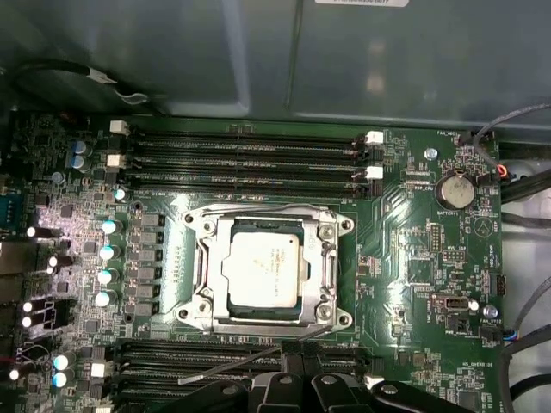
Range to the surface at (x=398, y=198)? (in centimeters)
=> It's about 21 cm away.
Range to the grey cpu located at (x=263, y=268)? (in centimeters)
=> It's about 19 cm away.
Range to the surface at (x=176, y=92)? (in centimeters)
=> It's about 19 cm away.
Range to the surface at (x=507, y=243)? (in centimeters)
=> It's about 22 cm away.
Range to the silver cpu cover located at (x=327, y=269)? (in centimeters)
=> It's about 20 cm away.
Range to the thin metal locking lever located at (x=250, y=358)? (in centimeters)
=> It's about 19 cm away.
